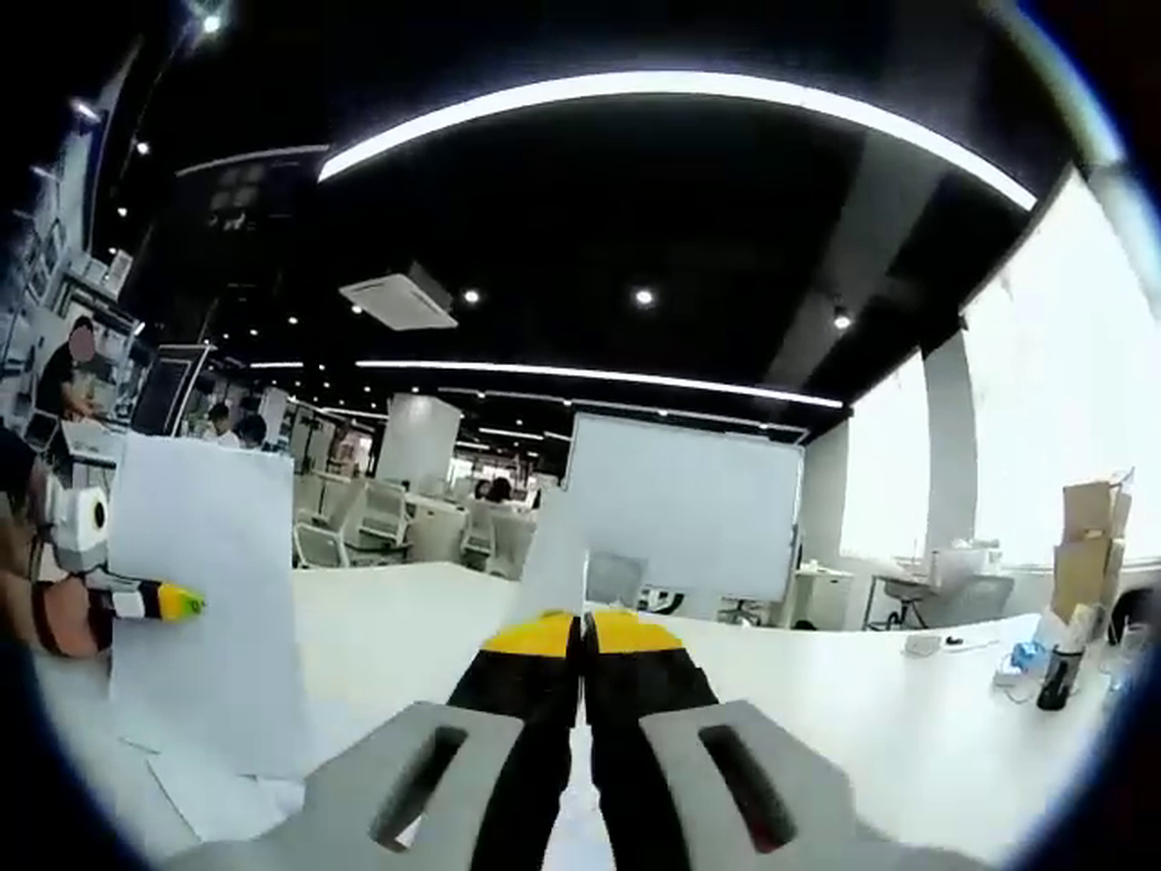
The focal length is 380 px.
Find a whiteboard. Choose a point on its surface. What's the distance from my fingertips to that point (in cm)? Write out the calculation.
Where the fingertips would meet: pixel (612, 597), depth ≈ 12.8 cm
Whiteboard: pixel (695, 503), depth ≈ 133.8 cm
Forward = object depth − fingertip depth = 133.8 − 12.8 = 121.0 cm
Right of the fingertips ≈ 40.6 cm
Down from the fingertips ≈ 17.2 cm
Distance = √(forward² + right² + down²) = √(121.0² + 40.6² + 17.2²) = 128.8 cm
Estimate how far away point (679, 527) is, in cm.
132.8
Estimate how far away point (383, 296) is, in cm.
303.9
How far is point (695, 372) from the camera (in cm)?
437.1
